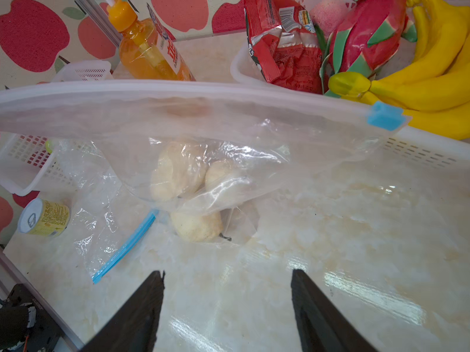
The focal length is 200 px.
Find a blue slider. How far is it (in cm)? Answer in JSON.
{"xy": [385, 118], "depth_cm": 9.8}
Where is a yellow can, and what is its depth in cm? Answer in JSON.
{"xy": [43, 216], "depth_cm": 43.8}
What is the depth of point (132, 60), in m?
0.296
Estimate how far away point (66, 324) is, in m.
0.373
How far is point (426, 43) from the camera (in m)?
0.265
